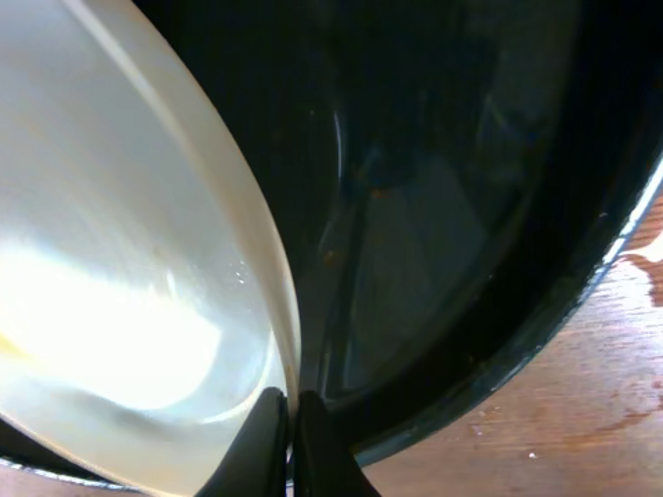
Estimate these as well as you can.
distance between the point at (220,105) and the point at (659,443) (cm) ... 19.5
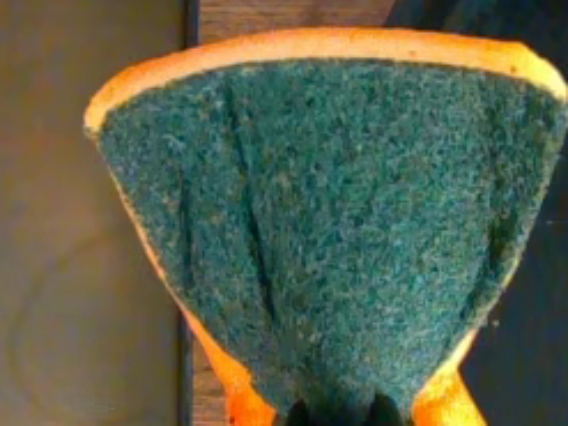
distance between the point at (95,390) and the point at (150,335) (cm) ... 2.3
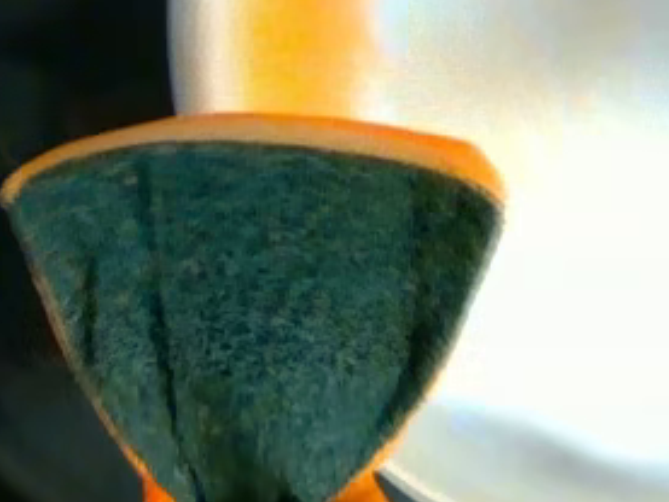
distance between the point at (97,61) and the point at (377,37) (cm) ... 5.0
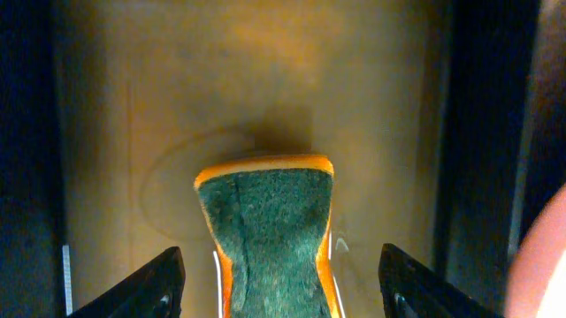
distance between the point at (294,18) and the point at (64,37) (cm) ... 10.8
